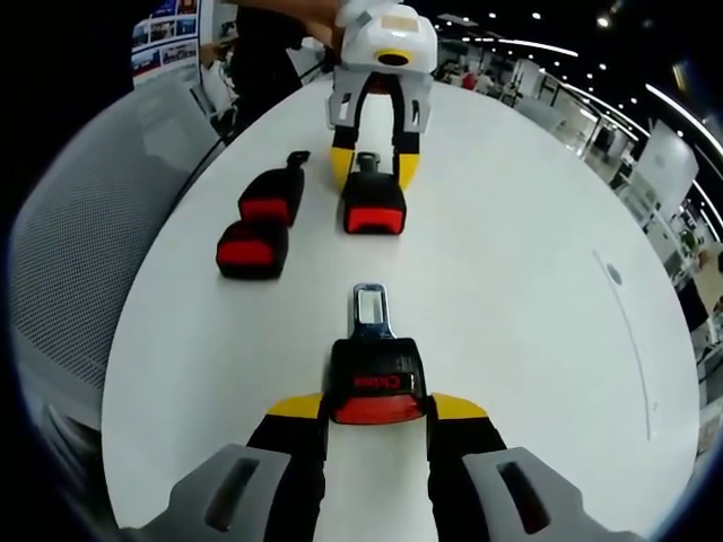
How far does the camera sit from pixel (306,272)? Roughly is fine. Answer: Approximately 18 centimetres
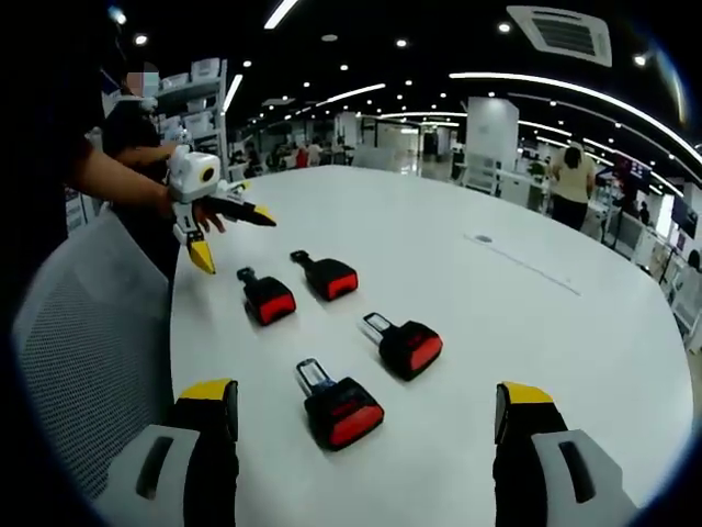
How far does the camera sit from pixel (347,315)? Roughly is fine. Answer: Approximately 28 centimetres
